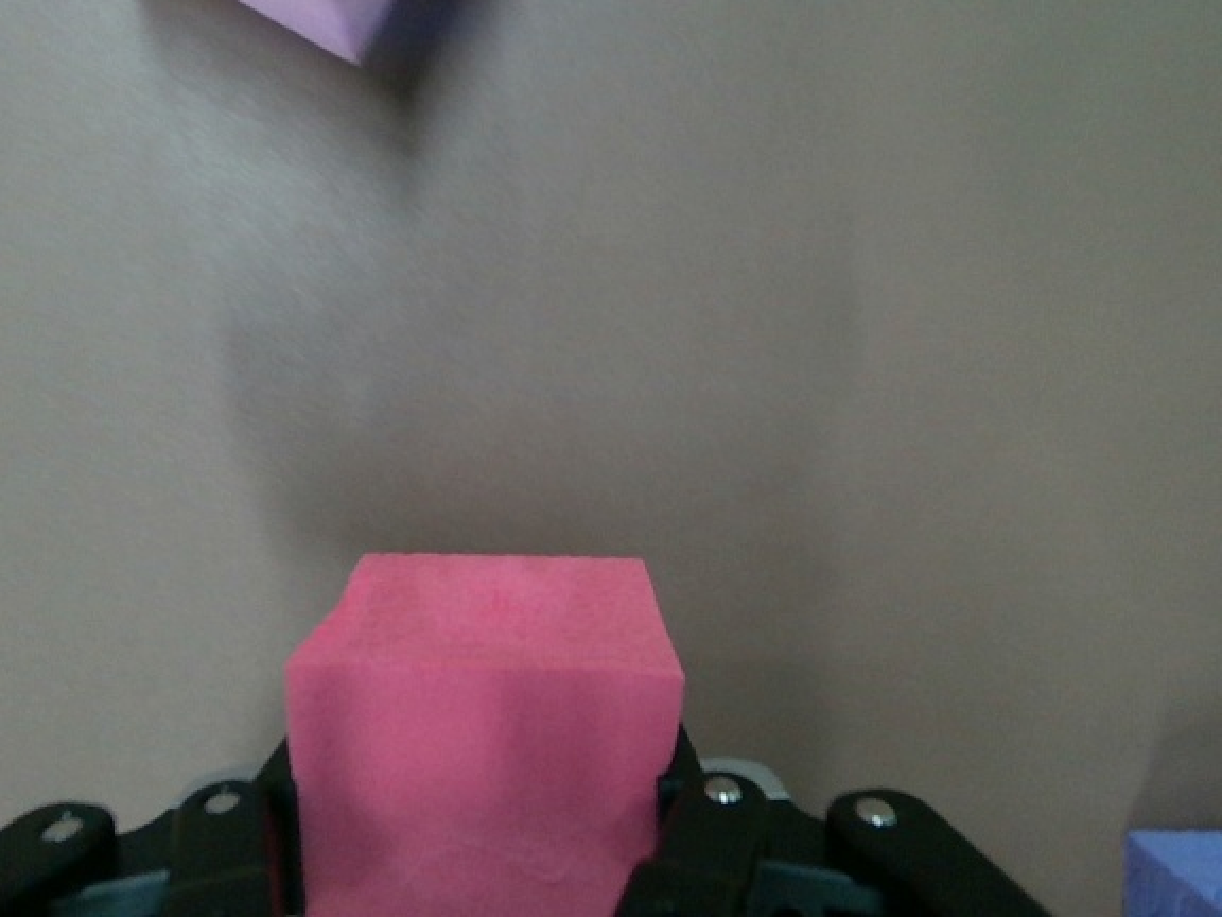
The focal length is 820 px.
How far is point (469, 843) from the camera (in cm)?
11.8
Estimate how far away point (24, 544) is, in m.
0.181
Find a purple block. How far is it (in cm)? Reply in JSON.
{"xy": [1172, 864], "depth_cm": 21.0}
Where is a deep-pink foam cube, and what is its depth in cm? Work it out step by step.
Position in the image: (484, 703)
Opposite edges: (289, 735), (675, 735)
Span in pixels = 675 − 289 = 386 px
Physical span ≈ 5.5 cm
Distance = focal length × physical span / span in pixels = 820 × 5.5 / 386 = 11.7 cm
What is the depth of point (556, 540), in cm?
19.7
